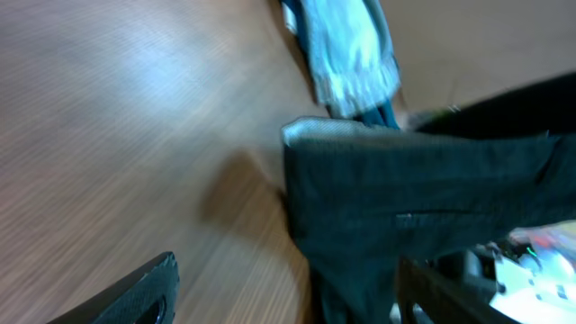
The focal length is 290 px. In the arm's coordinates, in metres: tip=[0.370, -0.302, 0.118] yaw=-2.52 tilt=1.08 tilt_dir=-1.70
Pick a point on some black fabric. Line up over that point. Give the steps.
Black fabric: pixel (415, 201)
Going straight down, the gripper lands at: (115, 249)
Error right in the image ≈ 0.176 m
Error up in the image ≈ 0.038 m
Image right, in the arm's axes = (cos(yaw), sin(yaw)) = (cos(-2.52), sin(-2.52)) = (-0.813, -0.582)
Image up, in the arm's axes = (-sin(yaw), cos(yaw)) = (0.582, -0.813)
Move = error right * image right + error up * image up = 0.176 * (-0.813, -0.582) + 0.038 * (0.582, -0.813) = (-0.121, -0.133) m
New position = tip + move = (0.370, -0.302) + (-0.121, -0.133) = (0.249, -0.435) m
Length of the move = sqrt((-0.121)^2 + (-0.133)^2) = 0.180 m
Already lined up (within 0.02 m)? 0.180 >= 0.02, so no
